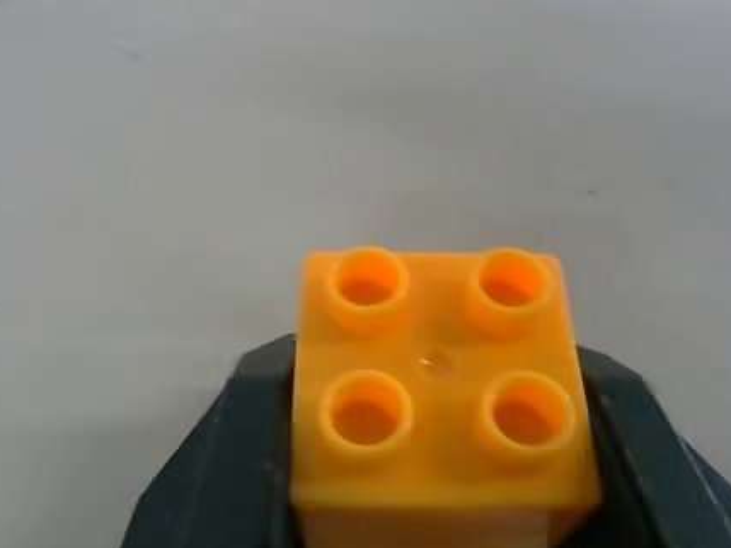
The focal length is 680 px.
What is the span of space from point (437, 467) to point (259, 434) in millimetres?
18

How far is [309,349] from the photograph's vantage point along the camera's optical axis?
7.5cm

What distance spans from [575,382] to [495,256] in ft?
0.06

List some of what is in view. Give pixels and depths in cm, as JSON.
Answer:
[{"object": "orange cube", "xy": [437, 409], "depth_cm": 7.1}]

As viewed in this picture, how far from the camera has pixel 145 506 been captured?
2.40 inches

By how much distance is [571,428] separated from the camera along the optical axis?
6.7 cm

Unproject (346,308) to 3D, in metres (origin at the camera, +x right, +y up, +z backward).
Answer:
(-0.002, -0.004, -0.075)

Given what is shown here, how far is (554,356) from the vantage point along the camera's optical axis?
7.5 cm

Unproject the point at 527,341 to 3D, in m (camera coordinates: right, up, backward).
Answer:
(0.018, -0.008, -0.076)

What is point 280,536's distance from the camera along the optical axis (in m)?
0.06

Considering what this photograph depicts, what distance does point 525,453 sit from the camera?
65 millimetres

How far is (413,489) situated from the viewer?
0.07 meters

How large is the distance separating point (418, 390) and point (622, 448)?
2.2 centimetres

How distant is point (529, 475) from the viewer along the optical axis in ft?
0.22

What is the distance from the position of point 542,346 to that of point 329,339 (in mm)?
24
